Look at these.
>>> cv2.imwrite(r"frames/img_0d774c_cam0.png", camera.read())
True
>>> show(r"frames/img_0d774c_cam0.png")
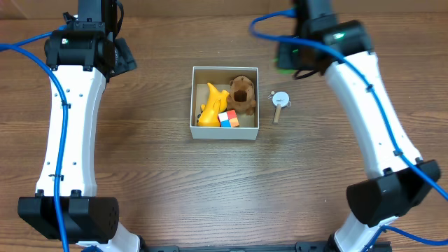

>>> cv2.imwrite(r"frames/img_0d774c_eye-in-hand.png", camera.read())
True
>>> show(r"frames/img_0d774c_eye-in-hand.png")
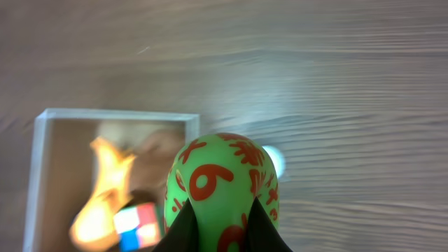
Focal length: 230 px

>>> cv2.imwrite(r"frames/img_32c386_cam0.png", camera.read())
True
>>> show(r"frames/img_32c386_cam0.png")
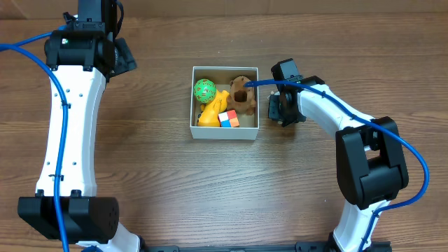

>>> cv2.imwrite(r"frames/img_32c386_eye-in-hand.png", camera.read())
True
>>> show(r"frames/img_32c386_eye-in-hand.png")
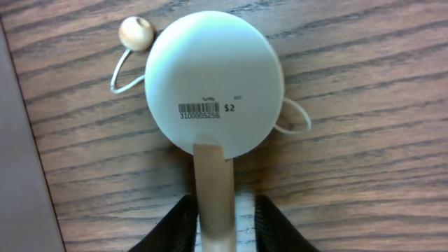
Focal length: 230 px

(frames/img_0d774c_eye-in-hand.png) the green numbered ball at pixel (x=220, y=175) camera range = 77 millimeters.
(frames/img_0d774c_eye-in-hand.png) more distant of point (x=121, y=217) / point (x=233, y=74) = Point (x=233, y=74).
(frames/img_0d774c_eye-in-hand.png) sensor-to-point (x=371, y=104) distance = 316 millimeters.
